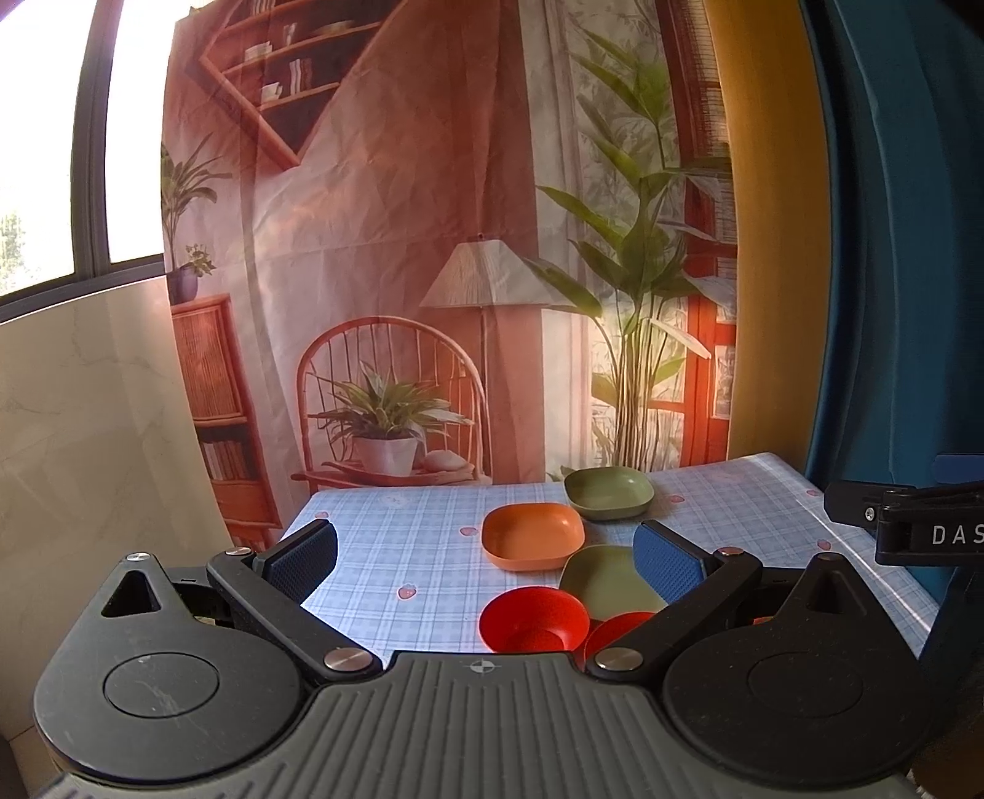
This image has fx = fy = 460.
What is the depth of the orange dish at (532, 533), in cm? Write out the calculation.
Real span ≈ 14.7 cm
Edge pixels: (480, 539), (585, 535)
Span in pixels = sqrt((585 - 480)^2 + (539 - 535)^2) = 105 px
Depth = focal length * real span / span in pixels = 460 * 14.7 / 105 = 64.4 cm
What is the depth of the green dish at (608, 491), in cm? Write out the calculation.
Real span ≈ 14.5 cm
Edge pixels: (567, 497), (654, 489)
Span in pixels = sqrt((654 - 567)^2 + (497 - 489)^2) = 87 px
Depth = focal length * real span / span in pixels = 460 * 14.5 / 87 = 76.7 cm
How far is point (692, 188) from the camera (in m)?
0.689
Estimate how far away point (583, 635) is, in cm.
41.9
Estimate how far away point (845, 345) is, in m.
0.712
